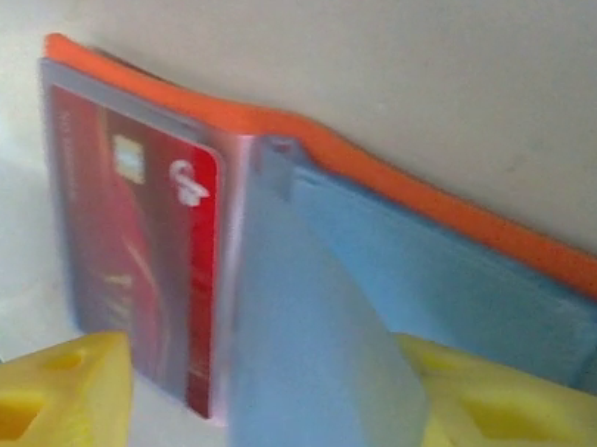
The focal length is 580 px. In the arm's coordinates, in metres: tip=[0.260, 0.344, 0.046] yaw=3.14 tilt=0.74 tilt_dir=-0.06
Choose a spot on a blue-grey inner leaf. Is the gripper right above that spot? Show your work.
Blue-grey inner leaf: pixel (320, 344)
Where the gripper would land: (336, 290)
Offset right in the image ≈ -0.002 m
Offset up in the image ≈ -0.013 m
Image right, in the arm's axes = (cos(yaw), sin(yaw)) = (cos(3.14), sin(3.14)) = (-1.000, 0.002)
Image up, in the arm's axes = (-sin(yaw), cos(yaw)) = (-0.002, -1.000)
Move = offset right * image right + offset up * image up = -0.002 * (-1.000, 0.002) + (-0.013) * (-0.002, -1.000) = (0.002, 0.013) m
New position = tip + move = (0.260, 0.344) + (0.002, 0.013) = (0.262, 0.357) m
Distance to move = sqrt(0.002^2 + 0.013^2) = 0.013 m
Lined up (within 0.02 m)? 0.013 < 0.02, so yes
